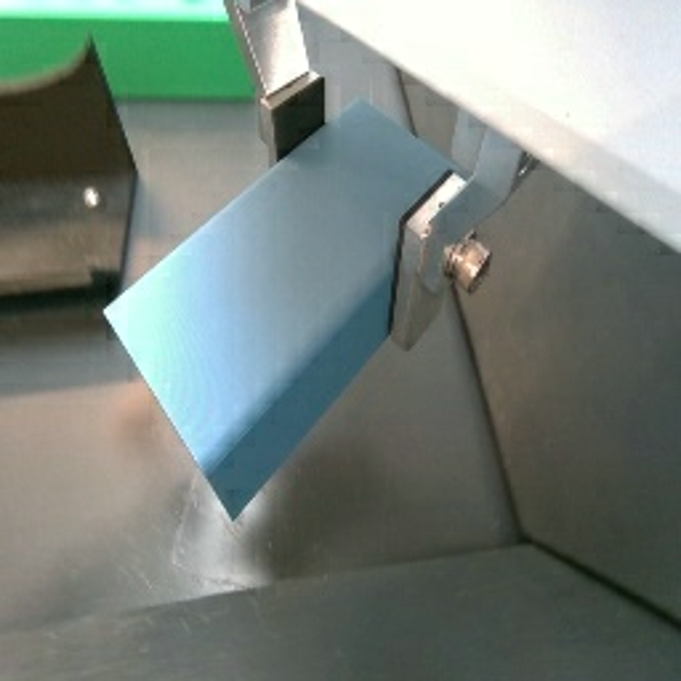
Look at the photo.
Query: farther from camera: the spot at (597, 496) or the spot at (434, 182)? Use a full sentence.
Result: Between the spot at (597, 496) and the spot at (434, 182), the object deeper in the scene is the spot at (597, 496).
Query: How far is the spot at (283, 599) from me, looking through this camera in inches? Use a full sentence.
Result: Along the camera's viewing axis, the spot at (283, 599) is 6.6in out.
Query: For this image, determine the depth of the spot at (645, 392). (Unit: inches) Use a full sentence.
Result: From the lens, the spot at (645, 392) is about 6.5in away.
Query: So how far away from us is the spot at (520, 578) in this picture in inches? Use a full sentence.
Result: The range from the camera to the spot at (520, 578) is 6.6in.
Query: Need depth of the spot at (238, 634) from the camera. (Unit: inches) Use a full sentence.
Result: In this image, the depth of the spot at (238, 634) is roughly 6.1in.
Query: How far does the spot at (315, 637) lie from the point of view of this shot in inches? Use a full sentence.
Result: Looking through the camera, the spot at (315, 637) is about 6.0in away.
